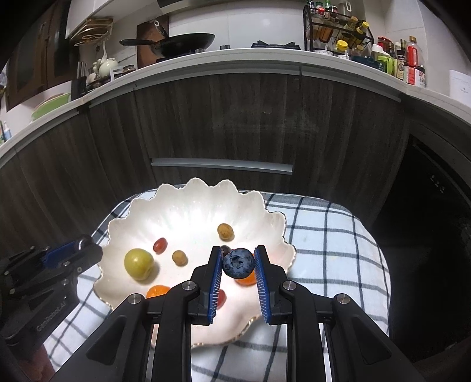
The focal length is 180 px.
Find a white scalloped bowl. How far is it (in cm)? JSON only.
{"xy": [187, 215], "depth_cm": 33.1}
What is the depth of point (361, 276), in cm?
22.3
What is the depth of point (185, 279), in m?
0.243
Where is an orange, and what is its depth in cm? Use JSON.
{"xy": [157, 289], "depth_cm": 19.4}
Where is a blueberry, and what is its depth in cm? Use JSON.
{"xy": [239, 263], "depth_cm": 10.7}
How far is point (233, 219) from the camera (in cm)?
31.5
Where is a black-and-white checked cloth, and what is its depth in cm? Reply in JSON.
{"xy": [339, 257], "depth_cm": 25.9}
